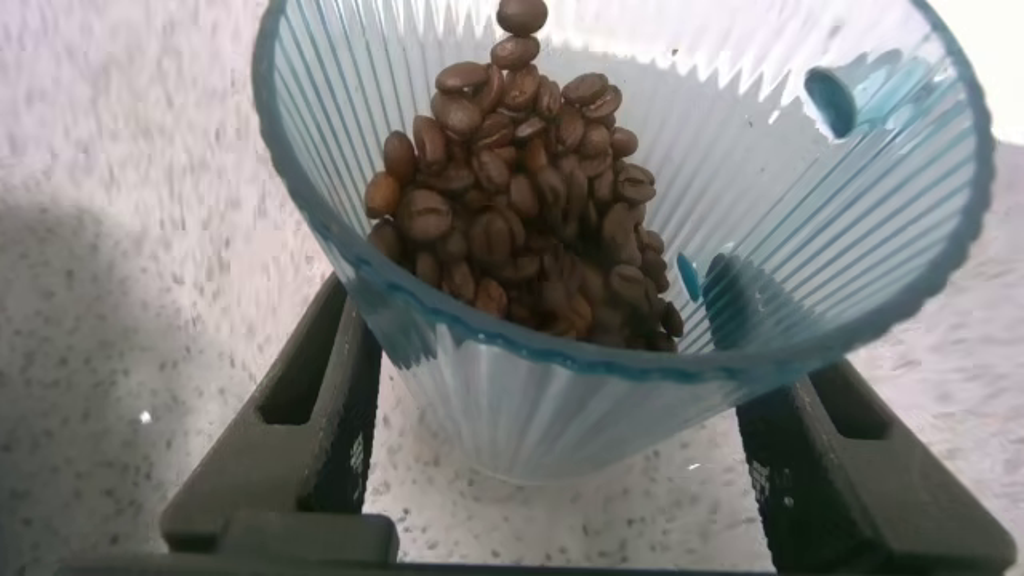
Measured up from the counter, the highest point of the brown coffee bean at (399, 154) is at 10.3cm.
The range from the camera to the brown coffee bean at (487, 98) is 11.4cm.
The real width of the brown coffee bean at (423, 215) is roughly 1.1cm.
